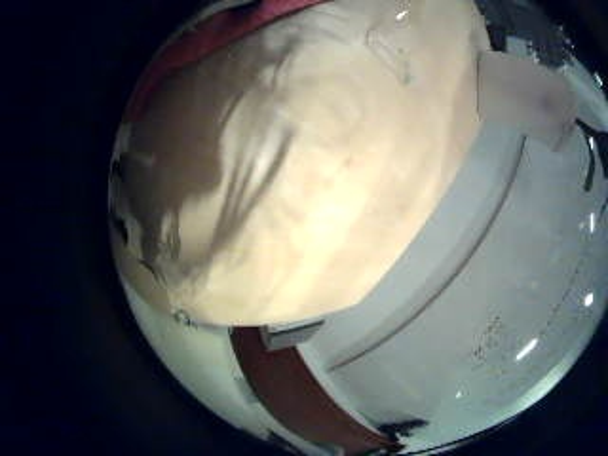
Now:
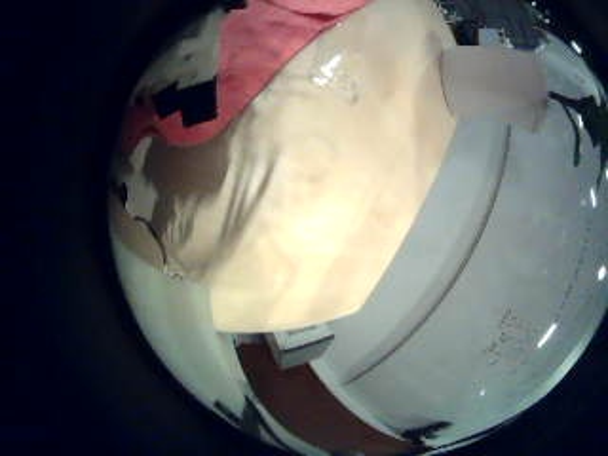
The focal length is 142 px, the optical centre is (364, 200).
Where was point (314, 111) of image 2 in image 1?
[363, 82]
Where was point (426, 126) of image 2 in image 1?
[458, 124]
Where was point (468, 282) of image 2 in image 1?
[462, 284]
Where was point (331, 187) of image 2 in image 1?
[364, 174]
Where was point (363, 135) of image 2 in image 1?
[406, 122]
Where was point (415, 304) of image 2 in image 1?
[407, 299]
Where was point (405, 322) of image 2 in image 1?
[395, 314]
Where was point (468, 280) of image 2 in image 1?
[462, 282]
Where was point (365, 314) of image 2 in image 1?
[357, 302]
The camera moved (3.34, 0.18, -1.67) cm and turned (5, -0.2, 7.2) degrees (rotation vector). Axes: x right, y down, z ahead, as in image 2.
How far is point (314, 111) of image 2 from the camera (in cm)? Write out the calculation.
Same point in image 1: (363, 82)
Lens distortion: too large to triangulate
Depth ≈ 10.8 cm
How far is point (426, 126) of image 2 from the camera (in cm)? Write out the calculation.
Same point in image 1: (458, 124)
Lens distortion: too large to triangulate
Depth ≈ 22.3 cm
